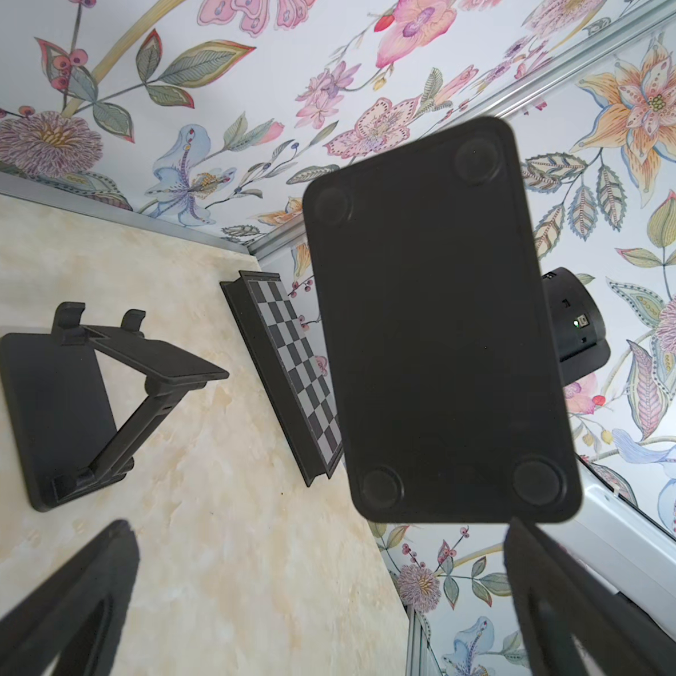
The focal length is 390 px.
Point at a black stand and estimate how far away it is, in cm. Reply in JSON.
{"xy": [74, 453], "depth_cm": 27.4}
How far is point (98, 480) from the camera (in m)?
0.263
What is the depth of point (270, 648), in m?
0.375
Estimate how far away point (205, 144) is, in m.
0.439
